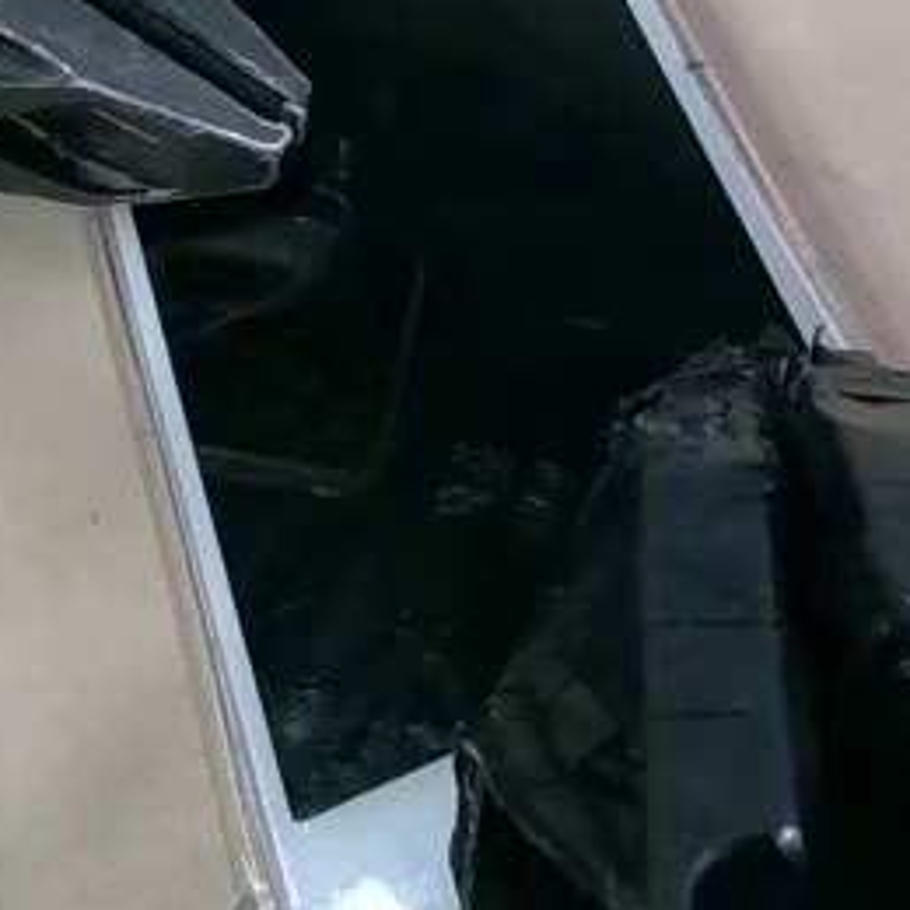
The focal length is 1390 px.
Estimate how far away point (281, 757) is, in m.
0.10
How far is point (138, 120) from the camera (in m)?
0.11
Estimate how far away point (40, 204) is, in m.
0.13
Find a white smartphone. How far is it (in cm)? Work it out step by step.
Location: (386, 351)
Edge pixels: (148, 433), (828, 297)
Span in pixels = √((828 − 148)² + (433 − 297)²) = 693 px
True span ≈ 5.7 cm
Distance = focal length × true span / span in pixels = 1390 × 5.7 / 693 = 11.4 cm
